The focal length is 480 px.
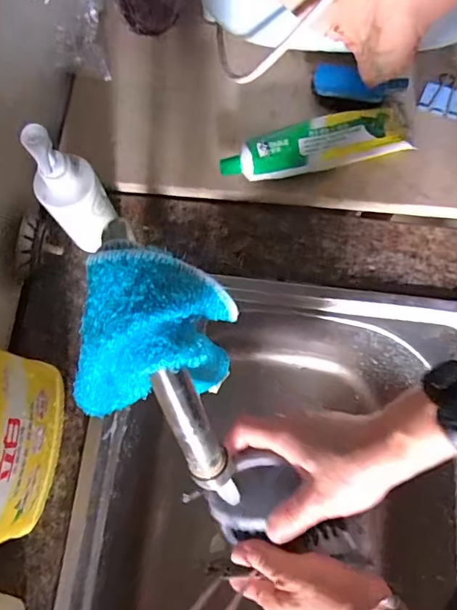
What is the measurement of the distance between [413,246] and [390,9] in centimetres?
21.7

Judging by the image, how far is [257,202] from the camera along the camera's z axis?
1.696 ft

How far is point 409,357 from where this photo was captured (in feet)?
1.630

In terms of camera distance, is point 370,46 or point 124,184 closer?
point 370,46

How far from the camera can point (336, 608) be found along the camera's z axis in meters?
0.299

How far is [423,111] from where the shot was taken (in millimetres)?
524

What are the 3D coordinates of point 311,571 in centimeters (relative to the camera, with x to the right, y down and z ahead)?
(5.6, 17.9, 32.0)

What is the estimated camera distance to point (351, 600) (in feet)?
1.002

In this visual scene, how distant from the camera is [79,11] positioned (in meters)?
0.484

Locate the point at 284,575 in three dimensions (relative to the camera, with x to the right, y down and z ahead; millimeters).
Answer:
(38, 184, 323)

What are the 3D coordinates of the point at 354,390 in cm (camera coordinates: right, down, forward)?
(16.9, 11.5, 64.2)

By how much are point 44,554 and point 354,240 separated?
0.428 m

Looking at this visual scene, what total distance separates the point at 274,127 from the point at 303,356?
29.0 centimetres

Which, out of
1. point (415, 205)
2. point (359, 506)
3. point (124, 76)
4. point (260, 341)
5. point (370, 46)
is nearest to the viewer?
point (359, 506)

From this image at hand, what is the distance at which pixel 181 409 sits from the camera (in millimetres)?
214

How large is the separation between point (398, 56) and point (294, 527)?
41.5cm

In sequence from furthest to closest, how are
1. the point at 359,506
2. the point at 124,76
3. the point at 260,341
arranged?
the point at 260,341 > the point at 124,76 > the point at 359,506

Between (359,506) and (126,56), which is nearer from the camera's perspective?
(359,506)

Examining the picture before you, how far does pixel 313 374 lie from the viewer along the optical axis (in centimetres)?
64.7

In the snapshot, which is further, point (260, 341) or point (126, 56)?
point (260, 341)

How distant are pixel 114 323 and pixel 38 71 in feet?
1.386

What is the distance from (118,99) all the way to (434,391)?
18.02 inches

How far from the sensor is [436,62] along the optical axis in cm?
54.2
